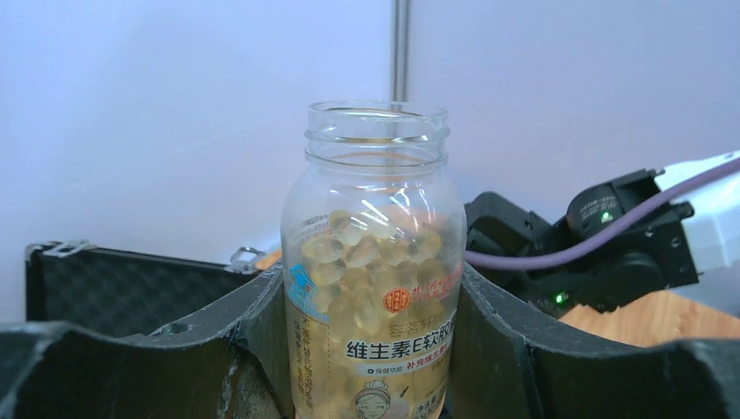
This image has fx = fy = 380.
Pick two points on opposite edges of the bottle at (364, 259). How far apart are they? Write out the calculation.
Real span ≈ 4.5 cm
Edge pixels: (283, 259), (462, 259)
Apparent span = 462 - 283 = 179 px
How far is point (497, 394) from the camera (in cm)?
8.1
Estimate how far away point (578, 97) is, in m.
0.644
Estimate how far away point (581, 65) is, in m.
0.620
